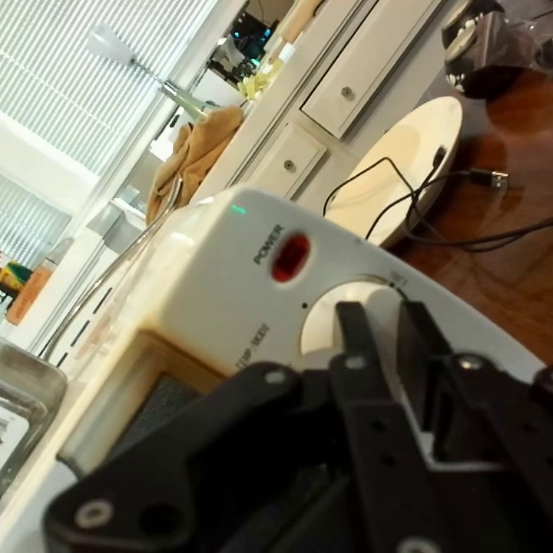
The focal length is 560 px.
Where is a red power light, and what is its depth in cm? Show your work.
Position in the image: (291, 257)
Opposite edges: (275, 280), (307, 236)
Size in pixels = √((307 − 275)² + (280 − 236)²) = 54 px
Actual size ≈ 1.8 cm
Depth = focal length × actual size / size in pixels = 560 × 1.8 / 54 = 18.7 cm
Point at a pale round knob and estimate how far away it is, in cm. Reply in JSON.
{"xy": [321, 326], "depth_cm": 17.0}
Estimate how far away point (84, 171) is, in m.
1.956
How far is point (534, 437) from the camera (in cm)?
9.5
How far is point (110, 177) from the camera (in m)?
1.948
